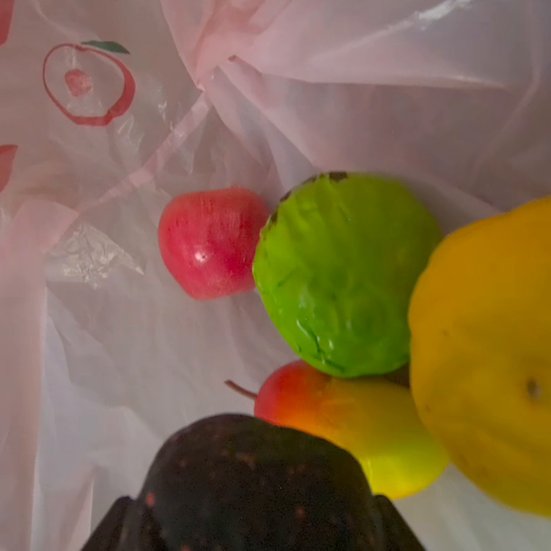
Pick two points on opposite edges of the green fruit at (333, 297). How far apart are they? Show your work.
Actual size ≈ 7.0 cm
Edge pixels: (315, 366), (367, 174)
Size in pixels = √((367 − 315)² + (366 − 174)²) = 199 px
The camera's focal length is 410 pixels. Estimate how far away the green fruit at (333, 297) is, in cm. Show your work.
Depth = focal length × actual size ÷ size in pixels = 410 × 7.0 ÷ 199 = 14.4 cm
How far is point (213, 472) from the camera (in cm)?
7.1
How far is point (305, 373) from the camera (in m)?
0.17
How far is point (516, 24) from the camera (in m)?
0.13
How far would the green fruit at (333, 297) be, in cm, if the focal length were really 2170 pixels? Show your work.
Depth = focal length × actual size ÷ size in pixels = 2170 × 7.0 ÷ 199 = 76.3 cm
